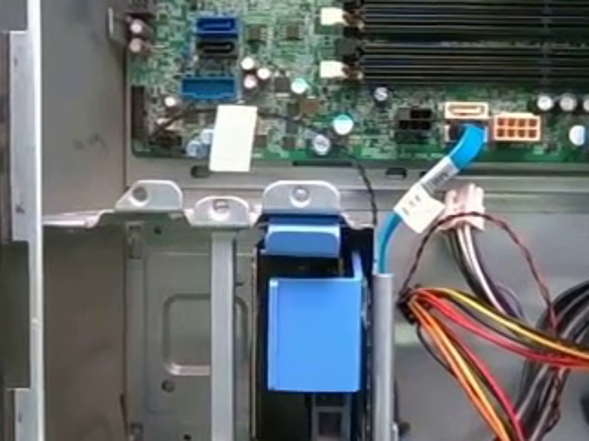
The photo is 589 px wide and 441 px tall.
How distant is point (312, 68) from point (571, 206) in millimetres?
128

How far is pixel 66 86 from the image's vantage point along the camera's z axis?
247 millimetres

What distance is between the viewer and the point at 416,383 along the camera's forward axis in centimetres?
32.1

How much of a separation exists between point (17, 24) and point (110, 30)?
0.447 ft

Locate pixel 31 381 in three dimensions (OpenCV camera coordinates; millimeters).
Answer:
(-57, 35, 159)

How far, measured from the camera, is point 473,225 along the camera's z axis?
0.976 ft

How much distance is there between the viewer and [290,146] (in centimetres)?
30.5

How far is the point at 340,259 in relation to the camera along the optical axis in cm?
16.6

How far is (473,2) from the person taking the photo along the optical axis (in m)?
0.295

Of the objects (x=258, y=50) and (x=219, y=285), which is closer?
(x=219, y=285)

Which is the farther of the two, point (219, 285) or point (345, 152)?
point (345, 152)

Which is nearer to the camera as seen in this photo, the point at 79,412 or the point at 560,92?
the point at 79,412

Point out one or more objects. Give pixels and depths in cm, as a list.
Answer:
- disk (312,323): 16.5 cm

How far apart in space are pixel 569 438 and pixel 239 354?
213 millimetres

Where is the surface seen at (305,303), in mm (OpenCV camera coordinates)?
(3, 19, 165)

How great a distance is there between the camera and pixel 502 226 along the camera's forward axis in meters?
0.313

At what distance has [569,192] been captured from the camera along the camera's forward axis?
1.018ft

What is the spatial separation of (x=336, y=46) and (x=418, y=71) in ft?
0.126
